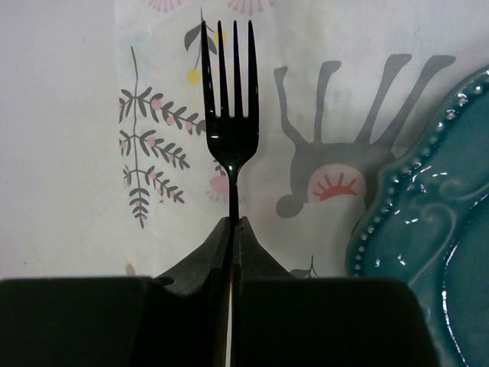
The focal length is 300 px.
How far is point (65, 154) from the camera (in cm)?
24.0
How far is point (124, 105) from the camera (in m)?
0.197
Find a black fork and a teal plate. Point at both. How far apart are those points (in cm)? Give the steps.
Black fork: pixel (231, 135), depth ≈ 13.5 cm
Teal plate: pixel (422, 236), depth ≈ 11.6 cm
Offset in the image plane ≈ 8.6 cm
Depth offset = 13.5 - 11.6 = 1.9 cm
Straight-line distance = √(offset in the image plane² + depth offset²) = √(8.6² + 1.9²) = 8.8 cm
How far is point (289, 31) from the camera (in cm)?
13.6
